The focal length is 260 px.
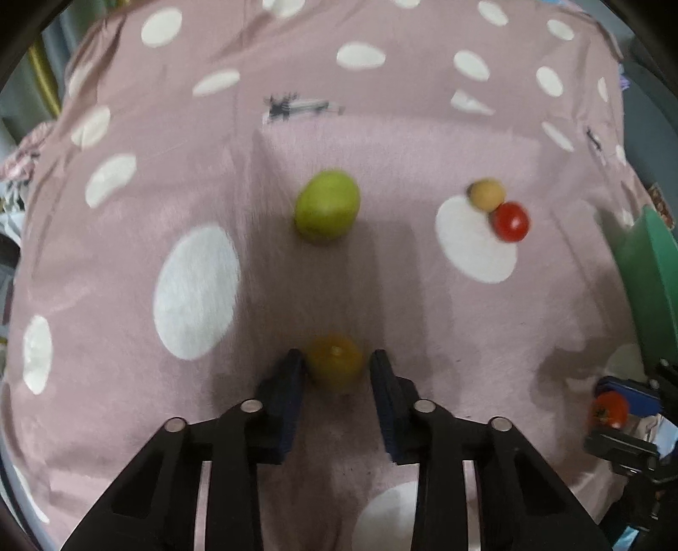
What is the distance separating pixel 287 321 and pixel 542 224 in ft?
0.697

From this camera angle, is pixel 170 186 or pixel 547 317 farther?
pixel 170 186

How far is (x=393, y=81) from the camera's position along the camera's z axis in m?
0.241

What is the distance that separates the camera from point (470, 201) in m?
0.173

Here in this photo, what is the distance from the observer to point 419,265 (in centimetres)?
15.2

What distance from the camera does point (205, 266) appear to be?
119 mm

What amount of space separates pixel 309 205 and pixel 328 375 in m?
0.085

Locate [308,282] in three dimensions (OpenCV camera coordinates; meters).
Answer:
(-0.016, -0.004, 0.143)

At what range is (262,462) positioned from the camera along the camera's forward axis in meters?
0.065

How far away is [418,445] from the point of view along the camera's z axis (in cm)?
6.5

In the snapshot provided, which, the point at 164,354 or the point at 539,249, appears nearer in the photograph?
the point at 164,354

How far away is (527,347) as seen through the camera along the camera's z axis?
13.3 centimetres

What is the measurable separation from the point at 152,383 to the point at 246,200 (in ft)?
0.376

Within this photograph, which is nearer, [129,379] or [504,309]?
[129,379]

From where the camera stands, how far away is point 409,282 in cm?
14.8

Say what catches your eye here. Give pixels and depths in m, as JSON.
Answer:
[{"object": "green fruit", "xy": [327, 206], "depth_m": 0.131}, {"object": "small red tomato", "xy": [511, 221], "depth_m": 0.147}, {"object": "yellow tomato", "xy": [336, 365], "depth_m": 0.109}, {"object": "spotted cloth", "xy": [127, 263], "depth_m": 0.137}, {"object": "tan fruit", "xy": [486, 194], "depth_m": 0.157}]

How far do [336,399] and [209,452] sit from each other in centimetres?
7.1

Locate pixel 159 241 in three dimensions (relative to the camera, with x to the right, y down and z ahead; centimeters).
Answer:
(-11.5, -3.1, 13.9)
